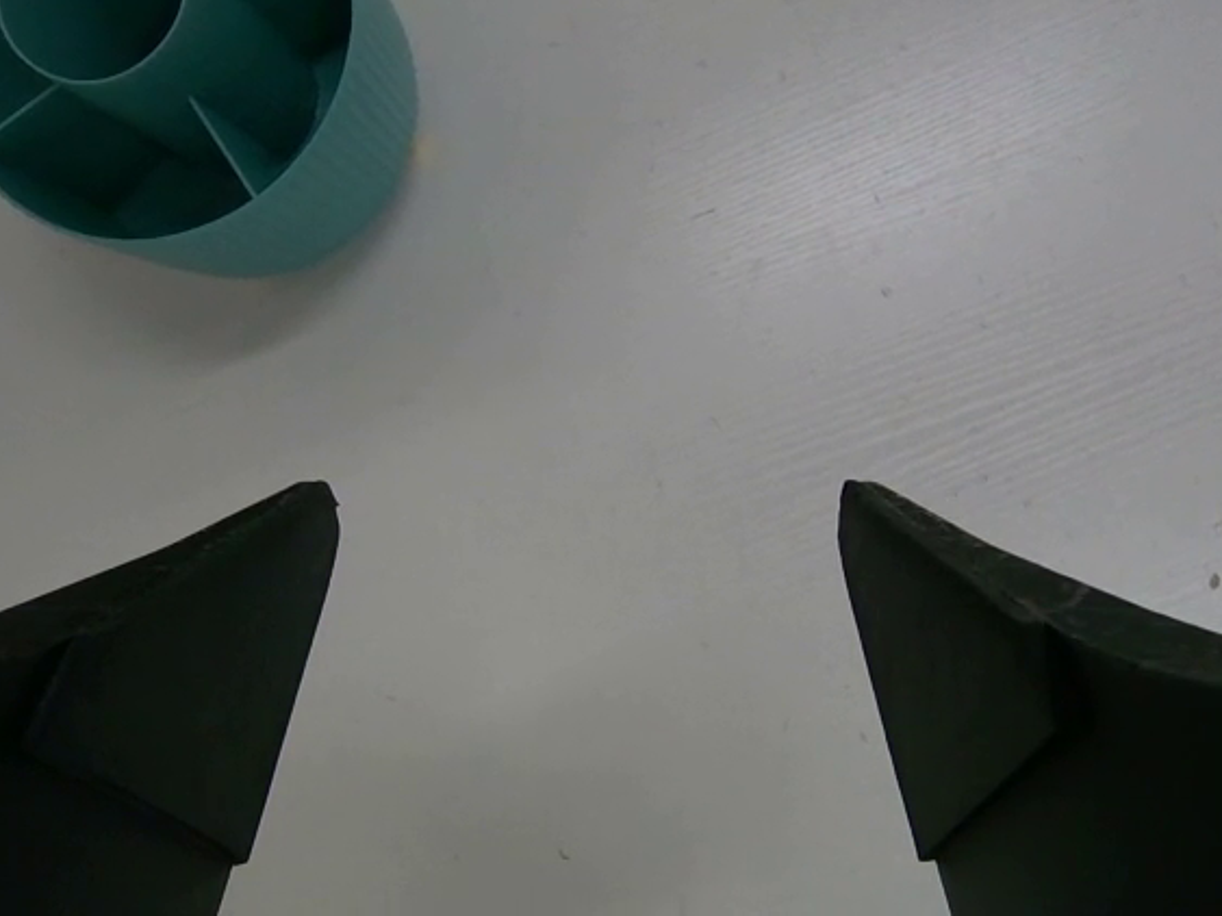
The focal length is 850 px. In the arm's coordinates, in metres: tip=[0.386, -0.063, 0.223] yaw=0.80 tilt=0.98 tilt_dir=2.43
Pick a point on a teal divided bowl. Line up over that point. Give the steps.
Teal divided bowl: pixel (176, 68)
Spot straight below the gripper: (643, 489)
Error right in the picture: about -0.140 m
Error up in the picture: about 0.132 m
Picture right, in the arm's axes = (cos(yaw), sin(yaw)) = (cos(0.80), sin(0.80)) = (0.697, 0.717)
Picture up, in the arm's axes = (-sin(yaw), cos(yaw)) = (-0.717, 0.697)
Move = error right * picture right + error up * picture up = -0.140 * (0.697, 0.717) + 0.132 * (-0.717, 0.697) = (-0.192, -0.008) m
Goal = tip + move = (0.386, -0.063) + (-0.192, -0.008) = (0.194, -0.071) m
Distance to move = sqrt((-0.192)^2 + (-0.008)^2) = 0.192 m
Lined up already (within 0.02 m)? 0.192 >= 0.02, so no
